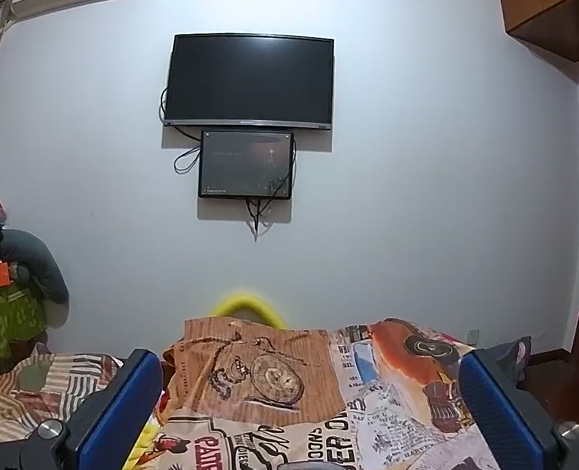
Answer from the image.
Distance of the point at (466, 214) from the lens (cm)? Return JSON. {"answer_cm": 170}
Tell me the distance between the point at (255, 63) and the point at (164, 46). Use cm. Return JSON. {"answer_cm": 47}
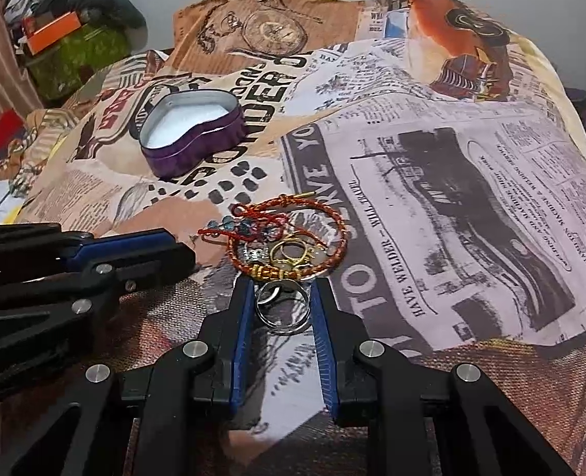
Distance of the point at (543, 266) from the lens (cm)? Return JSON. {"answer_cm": 14}
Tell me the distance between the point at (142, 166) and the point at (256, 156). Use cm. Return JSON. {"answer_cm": 15}
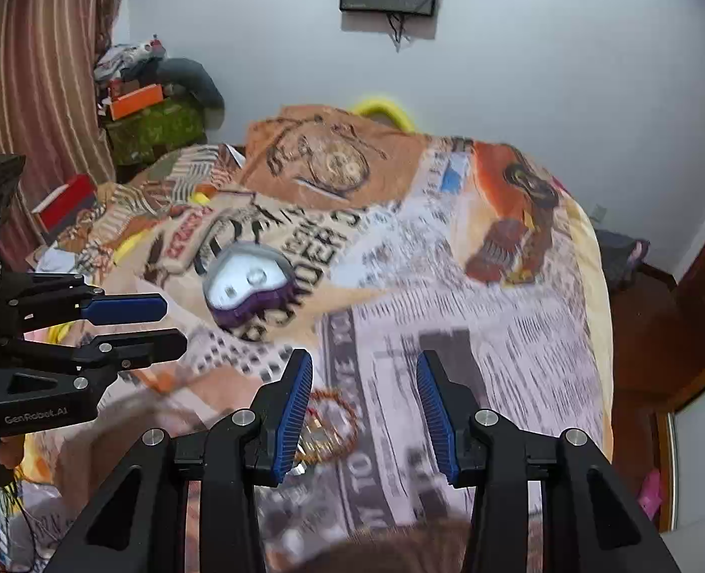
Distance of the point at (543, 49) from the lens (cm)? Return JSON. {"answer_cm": 82}
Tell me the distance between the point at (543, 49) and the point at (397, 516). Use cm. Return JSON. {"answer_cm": 152}
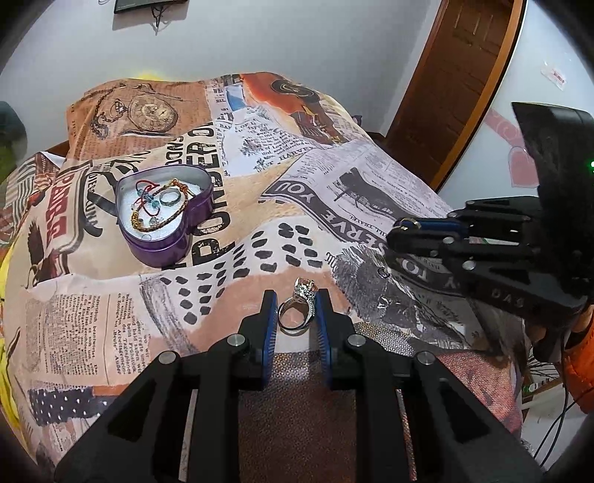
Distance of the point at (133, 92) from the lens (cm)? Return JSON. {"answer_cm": 35}
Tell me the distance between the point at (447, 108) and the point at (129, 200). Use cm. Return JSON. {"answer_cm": 209}
